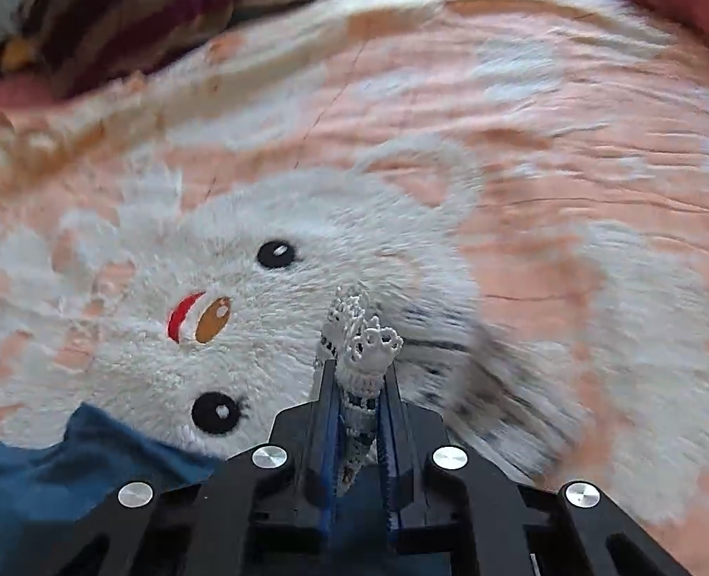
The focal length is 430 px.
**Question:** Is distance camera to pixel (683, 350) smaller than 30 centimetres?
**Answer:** Yep

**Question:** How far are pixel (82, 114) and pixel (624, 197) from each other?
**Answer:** 646 millimetres

